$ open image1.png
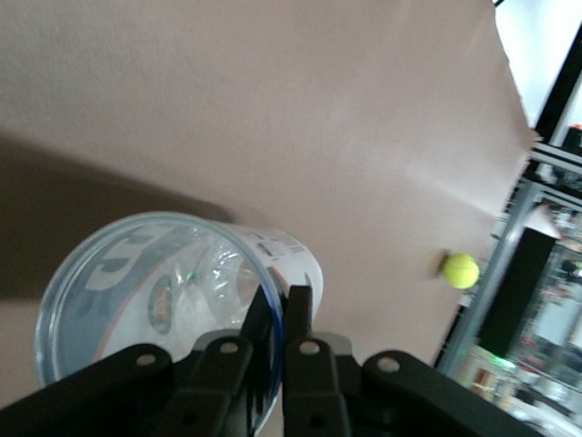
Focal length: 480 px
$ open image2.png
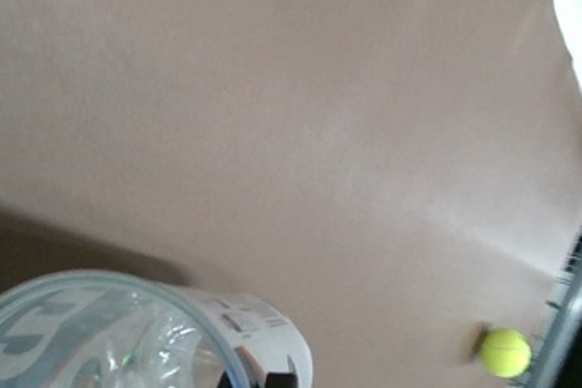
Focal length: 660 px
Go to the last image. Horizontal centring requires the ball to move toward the left.
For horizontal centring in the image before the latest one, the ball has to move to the left.
